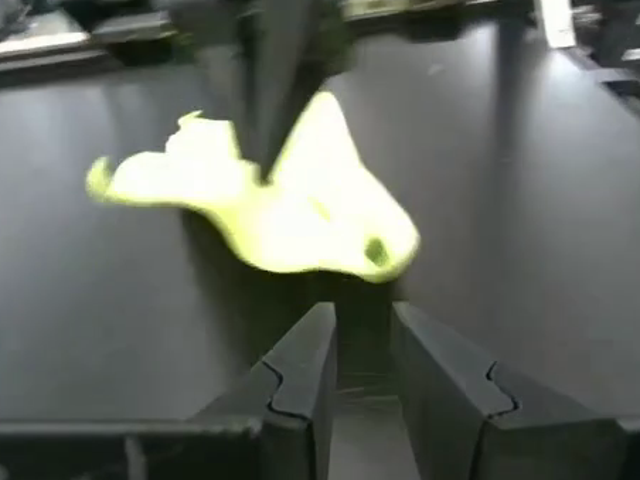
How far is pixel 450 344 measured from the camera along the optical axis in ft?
0.267

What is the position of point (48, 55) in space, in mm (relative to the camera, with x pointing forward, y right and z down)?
(593, -352, -239)

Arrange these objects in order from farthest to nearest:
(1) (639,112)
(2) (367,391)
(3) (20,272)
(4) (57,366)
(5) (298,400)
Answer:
(1) (639,112) > (3) (20,272) > (4) (57,366) > (2) (367,391) > (5) (298,400)

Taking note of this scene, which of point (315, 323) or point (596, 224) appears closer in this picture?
point (315, 323)

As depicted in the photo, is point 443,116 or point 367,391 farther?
point 443,116

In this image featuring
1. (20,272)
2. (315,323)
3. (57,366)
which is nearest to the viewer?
(315,323)

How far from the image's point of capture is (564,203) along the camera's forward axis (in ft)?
0.946

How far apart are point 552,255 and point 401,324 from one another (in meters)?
0.201

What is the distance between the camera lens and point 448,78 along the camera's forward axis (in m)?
0.435

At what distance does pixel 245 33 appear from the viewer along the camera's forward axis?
18.9 centimetres

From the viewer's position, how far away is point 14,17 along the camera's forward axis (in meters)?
3.840

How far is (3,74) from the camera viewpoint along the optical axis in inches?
22.74

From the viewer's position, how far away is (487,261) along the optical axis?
0.261 meters

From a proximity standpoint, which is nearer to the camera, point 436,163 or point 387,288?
point 387,288

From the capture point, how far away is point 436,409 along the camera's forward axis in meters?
0.075

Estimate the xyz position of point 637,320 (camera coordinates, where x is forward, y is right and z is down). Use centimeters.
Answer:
(22.0, 15.5, 3.9)

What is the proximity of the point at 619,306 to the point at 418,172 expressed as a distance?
155mm

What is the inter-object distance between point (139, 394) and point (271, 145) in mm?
139

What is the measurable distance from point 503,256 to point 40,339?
268 mm

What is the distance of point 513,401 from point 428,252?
21.4cm

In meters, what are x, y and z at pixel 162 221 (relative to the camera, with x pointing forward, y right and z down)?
(0.326, -0.112, -0.013)

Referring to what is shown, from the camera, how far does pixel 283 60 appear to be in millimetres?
179

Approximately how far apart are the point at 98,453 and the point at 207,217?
29.5cm
